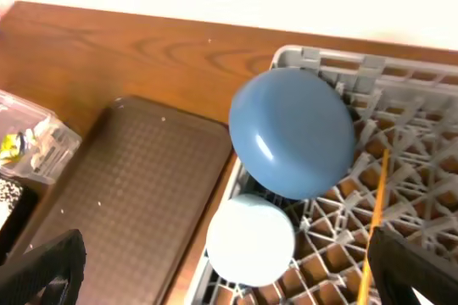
distance, fingertips to the cup (inches): 9.6
